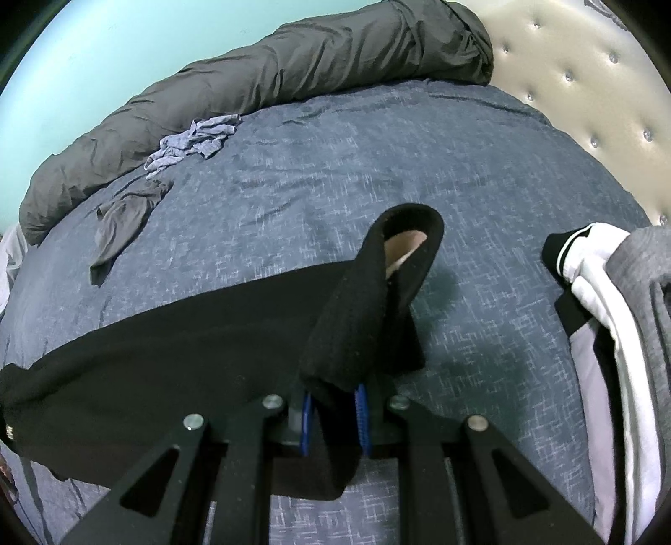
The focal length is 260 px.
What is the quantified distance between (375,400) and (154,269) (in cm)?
34.5

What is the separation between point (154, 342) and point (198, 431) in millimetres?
202

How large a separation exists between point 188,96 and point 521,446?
2.805 ft

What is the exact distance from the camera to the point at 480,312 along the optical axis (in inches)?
7.75

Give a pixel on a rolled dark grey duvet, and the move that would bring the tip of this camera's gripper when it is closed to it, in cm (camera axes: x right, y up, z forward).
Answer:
(260,79), offset (-17.3, 52.0, 30.6)

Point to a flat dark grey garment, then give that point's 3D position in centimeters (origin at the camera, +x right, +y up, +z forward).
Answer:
[121, 222], at (-38.5, 12.0, 33.8)

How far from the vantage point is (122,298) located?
279 millimetres

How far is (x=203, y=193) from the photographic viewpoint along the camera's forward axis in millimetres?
364

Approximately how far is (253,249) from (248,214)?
66 mm

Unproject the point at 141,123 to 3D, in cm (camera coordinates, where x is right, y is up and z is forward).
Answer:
(-52.8, 45.4, 44.7)

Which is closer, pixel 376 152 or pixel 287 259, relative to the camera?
pixel 287 259

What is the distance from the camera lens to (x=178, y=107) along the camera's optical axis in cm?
44.6

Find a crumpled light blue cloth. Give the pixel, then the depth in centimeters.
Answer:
(193, 140), 44.7 centimeters

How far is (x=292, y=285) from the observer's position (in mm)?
224

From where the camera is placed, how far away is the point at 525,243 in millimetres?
219

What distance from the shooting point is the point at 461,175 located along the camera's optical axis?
286mm

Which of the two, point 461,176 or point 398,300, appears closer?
point 398,300

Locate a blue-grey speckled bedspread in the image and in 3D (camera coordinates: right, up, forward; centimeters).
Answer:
(377, 159), at (6.1, 18.2, 32.9)

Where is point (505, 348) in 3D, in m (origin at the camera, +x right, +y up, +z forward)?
(0.142, -0.050, 0.175)

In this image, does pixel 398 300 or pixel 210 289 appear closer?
pixel 398 300

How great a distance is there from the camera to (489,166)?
0.936 feet

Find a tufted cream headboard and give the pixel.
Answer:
[587, 84]
